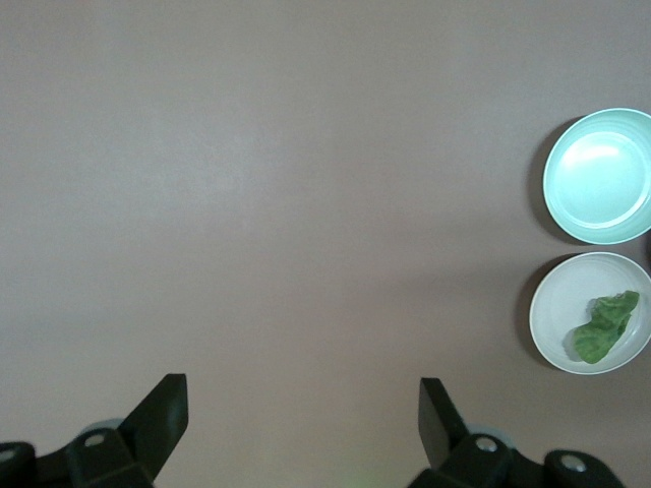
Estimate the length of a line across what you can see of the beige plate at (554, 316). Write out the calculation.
Actual size ≈ 19.9 cm
Edges: (589, 252), (589, 374)
Size in the image = 374 − 252 = 122 px
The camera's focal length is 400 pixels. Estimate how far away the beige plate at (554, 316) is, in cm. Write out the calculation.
Depth = focal length × actual size / size in the image = 400 × 19.9 / 122 = 65.2 cm
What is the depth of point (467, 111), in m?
0.588
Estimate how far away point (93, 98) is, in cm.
59.0
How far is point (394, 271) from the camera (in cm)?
62.5
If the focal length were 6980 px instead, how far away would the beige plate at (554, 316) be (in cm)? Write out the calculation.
Depth = focal length × actual size / size in the image = 6980 × 19.9 / 122 = 1138.5 cm
